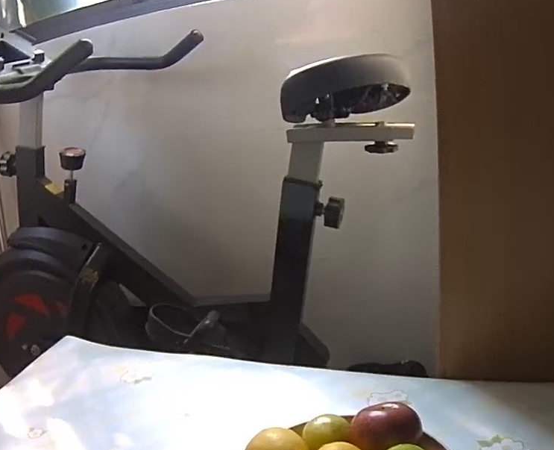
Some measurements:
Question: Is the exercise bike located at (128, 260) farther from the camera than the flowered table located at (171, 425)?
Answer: Yes.

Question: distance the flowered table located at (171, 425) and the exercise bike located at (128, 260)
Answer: 0.579 meters.

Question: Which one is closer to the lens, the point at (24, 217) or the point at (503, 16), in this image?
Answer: The point at (503, 16).

